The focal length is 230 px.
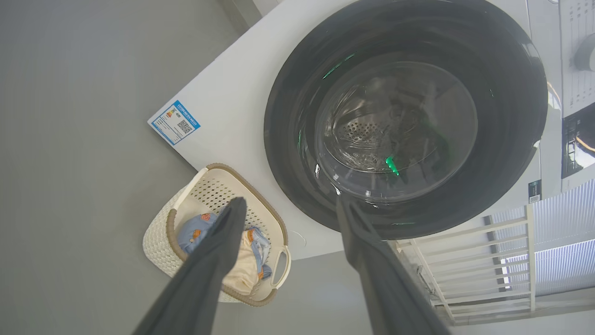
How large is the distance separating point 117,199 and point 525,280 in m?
2.497

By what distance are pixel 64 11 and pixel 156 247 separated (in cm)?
51.3

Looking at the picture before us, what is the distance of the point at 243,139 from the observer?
1.562ft

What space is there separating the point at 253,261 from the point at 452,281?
202.3 centimetres

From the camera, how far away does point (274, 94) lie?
0.388m

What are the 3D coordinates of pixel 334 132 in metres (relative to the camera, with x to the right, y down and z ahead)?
(0.080, -0.062, 0.481)

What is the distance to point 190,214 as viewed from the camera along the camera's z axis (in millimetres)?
514

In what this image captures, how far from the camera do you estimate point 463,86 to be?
365mm

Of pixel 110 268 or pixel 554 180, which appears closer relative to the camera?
pixel 110 268

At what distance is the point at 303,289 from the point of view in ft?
2.499

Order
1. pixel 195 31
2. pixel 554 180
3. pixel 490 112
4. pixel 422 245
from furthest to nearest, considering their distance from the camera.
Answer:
pixel 422 245 → pixel 195 31 → pixel 554 180 → pixel 490 112

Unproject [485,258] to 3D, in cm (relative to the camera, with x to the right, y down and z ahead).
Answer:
(132.9, 67.6, 158.7)

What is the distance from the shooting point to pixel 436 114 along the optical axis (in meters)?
0.423

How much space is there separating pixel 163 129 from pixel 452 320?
283.7cm

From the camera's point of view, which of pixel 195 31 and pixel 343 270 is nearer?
pixel 195 31

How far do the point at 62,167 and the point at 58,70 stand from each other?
0.614 ft

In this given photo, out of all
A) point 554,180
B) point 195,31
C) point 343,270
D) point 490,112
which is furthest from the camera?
point 343,270

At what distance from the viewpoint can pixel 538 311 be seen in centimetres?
186.4

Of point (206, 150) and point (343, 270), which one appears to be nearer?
point (206, 150)

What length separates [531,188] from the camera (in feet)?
1.495

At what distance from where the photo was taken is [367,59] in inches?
14.02

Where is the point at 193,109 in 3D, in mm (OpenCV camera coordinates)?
(-202, -104, 452)

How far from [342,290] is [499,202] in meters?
0.720
